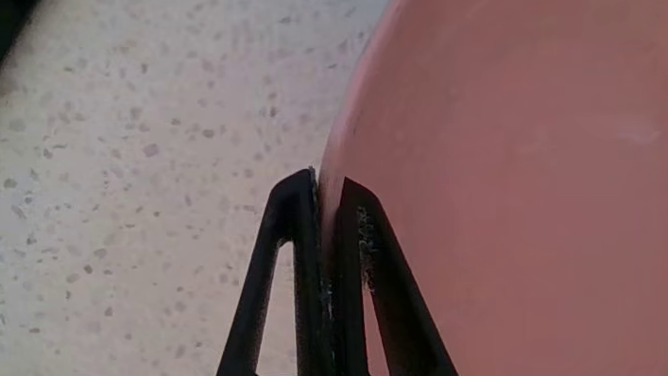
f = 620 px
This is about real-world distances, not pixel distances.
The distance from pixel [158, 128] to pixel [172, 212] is 2.9 cm.
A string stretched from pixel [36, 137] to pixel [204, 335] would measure 8.9 cm.
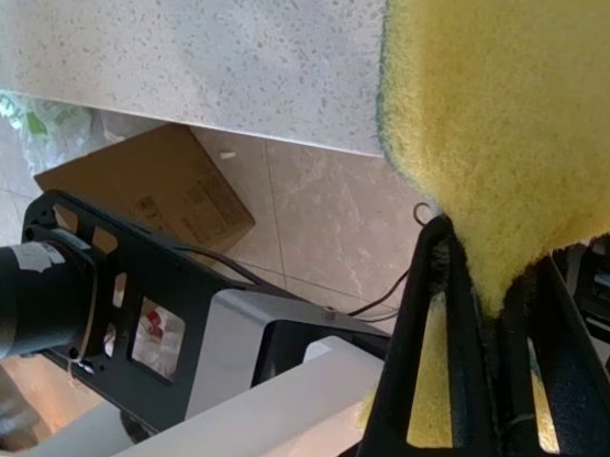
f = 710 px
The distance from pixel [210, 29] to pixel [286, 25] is 5.8 cm.
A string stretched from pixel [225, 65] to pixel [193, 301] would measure 20.3 cm.
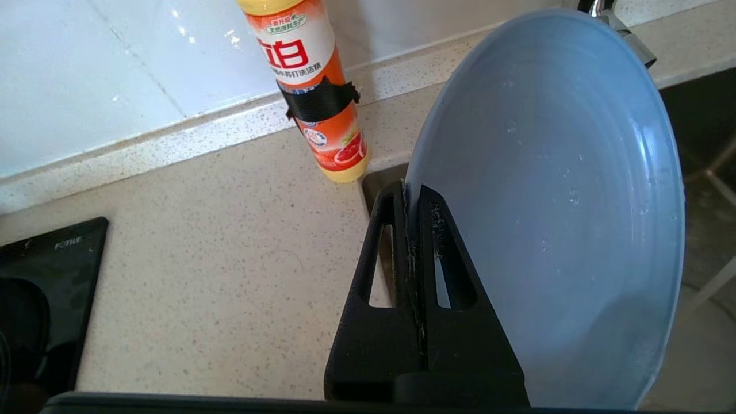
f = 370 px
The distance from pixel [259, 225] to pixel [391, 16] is 25.6 cm.
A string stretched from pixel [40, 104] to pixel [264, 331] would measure 34.1 cm.
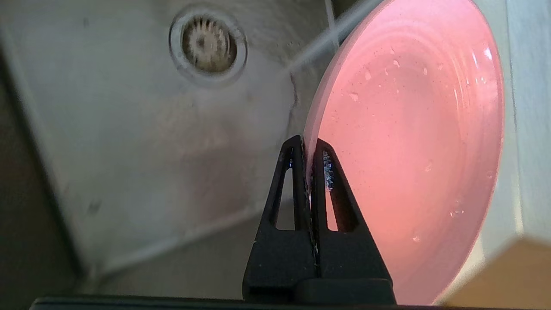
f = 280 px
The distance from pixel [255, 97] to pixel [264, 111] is 2.8 cm.
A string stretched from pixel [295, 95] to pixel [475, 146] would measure 31.7 cm.
